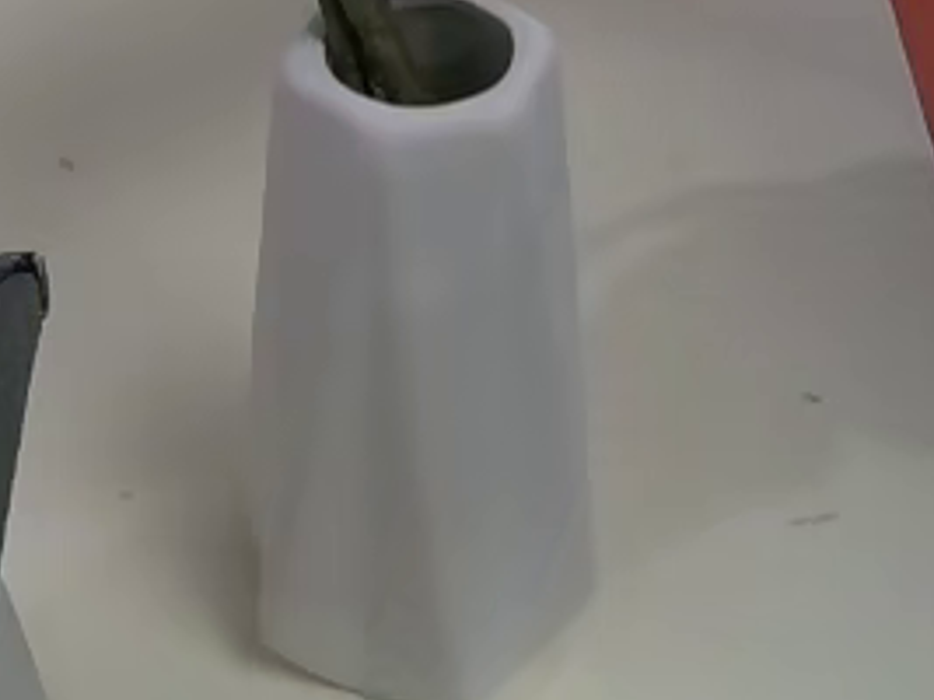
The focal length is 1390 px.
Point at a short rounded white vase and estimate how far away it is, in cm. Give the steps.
Pixel: (421, 442)
Endpoints: (256, 354), (577, 337)
Span in the image = √((577 - 256)² + (354 - 337)²) = 321 px
True span ≈ 5.5 cm
Depth = focal length · true span / span in the image = 1390 · 5.5 / 321 = 23.8 cm
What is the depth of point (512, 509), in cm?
25.1
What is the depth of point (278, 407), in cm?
23.4
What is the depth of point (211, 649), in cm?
28.7
